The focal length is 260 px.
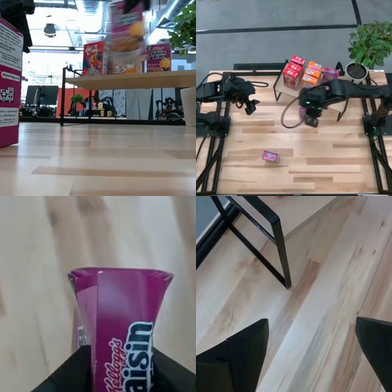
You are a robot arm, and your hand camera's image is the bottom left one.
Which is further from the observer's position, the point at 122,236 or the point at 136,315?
the point at 122,236

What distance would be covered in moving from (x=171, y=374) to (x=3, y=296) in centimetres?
32.2

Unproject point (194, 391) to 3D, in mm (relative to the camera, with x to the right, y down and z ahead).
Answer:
(25, 25, 65)

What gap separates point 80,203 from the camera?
1.231ft

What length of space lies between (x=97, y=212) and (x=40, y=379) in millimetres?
245

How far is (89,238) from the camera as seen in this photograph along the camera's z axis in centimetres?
36.8

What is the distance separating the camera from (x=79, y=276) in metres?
0.097

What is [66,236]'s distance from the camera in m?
0.369

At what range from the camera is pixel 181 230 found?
1.207 ft

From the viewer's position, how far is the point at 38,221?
1.220ft

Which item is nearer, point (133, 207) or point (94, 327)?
point (94, 327)

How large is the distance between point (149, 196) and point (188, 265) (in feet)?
0.366

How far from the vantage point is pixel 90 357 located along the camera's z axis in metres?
0.090

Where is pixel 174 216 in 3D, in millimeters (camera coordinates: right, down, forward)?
(106, -107, 371)

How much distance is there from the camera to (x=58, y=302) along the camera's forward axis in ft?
1.171

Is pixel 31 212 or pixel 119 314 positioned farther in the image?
pixel 31 212

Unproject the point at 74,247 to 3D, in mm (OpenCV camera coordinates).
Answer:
(-34, -65, 367)

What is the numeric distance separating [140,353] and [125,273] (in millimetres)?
27

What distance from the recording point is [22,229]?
371mm

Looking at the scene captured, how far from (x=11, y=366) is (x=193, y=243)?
302 millimetres

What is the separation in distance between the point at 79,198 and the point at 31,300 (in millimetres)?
160
